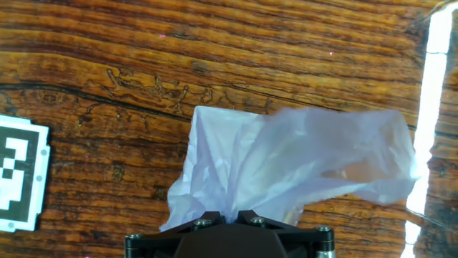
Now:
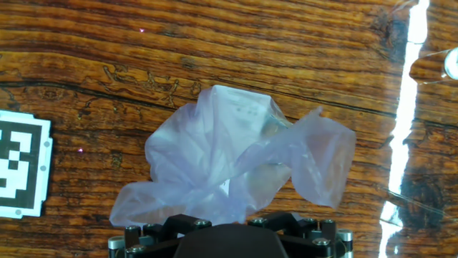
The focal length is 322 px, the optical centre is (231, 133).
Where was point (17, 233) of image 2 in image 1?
[9, 248]
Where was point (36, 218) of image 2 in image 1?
[30, 232]
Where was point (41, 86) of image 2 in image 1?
[40, 89]
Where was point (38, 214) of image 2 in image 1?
[32, 228]
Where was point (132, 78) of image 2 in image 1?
[138, 83]
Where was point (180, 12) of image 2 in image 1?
[192, 12]
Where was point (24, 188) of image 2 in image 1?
[18, 199]
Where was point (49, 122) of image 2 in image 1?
[47, 128]
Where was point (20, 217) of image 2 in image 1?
[13, 230]
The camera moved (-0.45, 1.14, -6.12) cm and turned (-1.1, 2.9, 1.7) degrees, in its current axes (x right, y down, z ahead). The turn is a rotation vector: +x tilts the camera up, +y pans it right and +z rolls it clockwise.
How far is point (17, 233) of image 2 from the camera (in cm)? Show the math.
Same point in image 1: (9, 248)
Lens distortion: small
With the camera's turn undone = (9, 248) rotated by (1.1, -2.9, -1.7) degrees = (-11, 252)
Parallax in x = -11 - 17 = -28 px
Pixels from centre = -11 - 231 = -242 px
Depth = (focal length * move right - pixels from centre * move ahead) / parallax = (322 * (-0.45) - (-242) * (-6.12)) / (-28) = (-144.9 - 1481.04) / (-28) = -1625.94 / (-28) = 58.1 cm
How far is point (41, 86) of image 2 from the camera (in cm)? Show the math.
Same point in image 1: (40, 89)
Lens distortion: small
With the camera's turn undone = (40, 89) rotated by (1.1, -2.9, -1.7) degrees = (15, 87)
Parallax in x = 15 - 41 = -26 px
Pixels from centre = 15 - 231 = -216 px
Depth = (focal length * move right - pixels from centre * move ahead) / parallax = (322 * (-0.45) - (-216) * (-6.12)) / (-26) = (-144.9 - 1321.92) / (-26) = -1466.82 / (-26) = 56.4 cm
